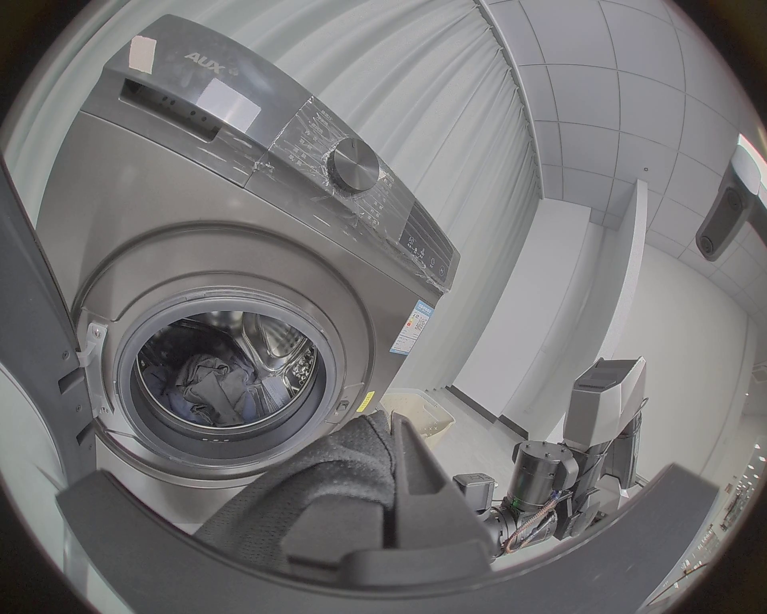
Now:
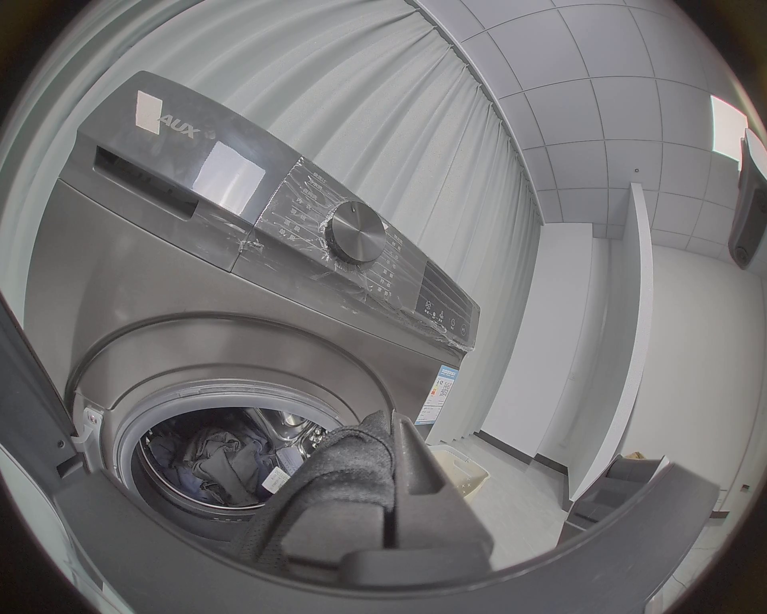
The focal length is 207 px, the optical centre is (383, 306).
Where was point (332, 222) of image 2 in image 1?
[334, 154]
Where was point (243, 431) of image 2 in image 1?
[232, 360]
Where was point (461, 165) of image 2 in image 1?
[467, 123]
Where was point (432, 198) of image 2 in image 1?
[432, 151]
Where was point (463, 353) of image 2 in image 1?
[439, 293]
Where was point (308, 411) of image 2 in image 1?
[298, 321]
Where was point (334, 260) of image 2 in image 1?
[333, 186]
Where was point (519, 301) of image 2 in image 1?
[505, 268]
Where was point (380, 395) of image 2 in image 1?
[362, 319]
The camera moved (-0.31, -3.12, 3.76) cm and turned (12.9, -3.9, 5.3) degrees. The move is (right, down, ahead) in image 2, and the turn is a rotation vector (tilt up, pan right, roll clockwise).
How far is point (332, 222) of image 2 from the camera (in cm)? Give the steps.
Same point in image 1: (334, 154)
Lens distortion: too large to triangulate
Depth by eye ~ 16.4 cm
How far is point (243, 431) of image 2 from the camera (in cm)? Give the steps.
Same point in image 1: (232, 360)
Lens distortion: too large to triangulate
Depth by eye ~ 40.2 cm
